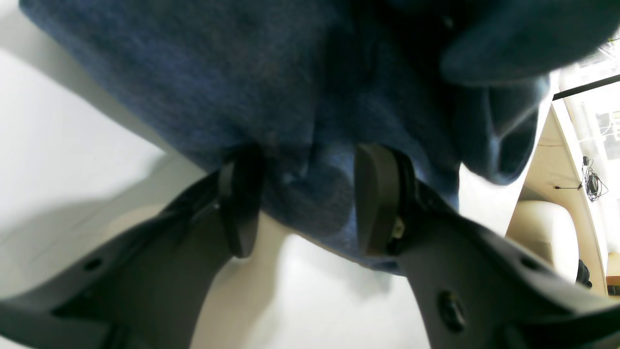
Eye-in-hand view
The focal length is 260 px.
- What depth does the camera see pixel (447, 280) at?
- 7.0 cm
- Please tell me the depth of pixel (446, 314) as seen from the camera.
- 7.1 cm
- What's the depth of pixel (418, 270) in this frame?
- 8.3 cm
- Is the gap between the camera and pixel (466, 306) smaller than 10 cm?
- Yes
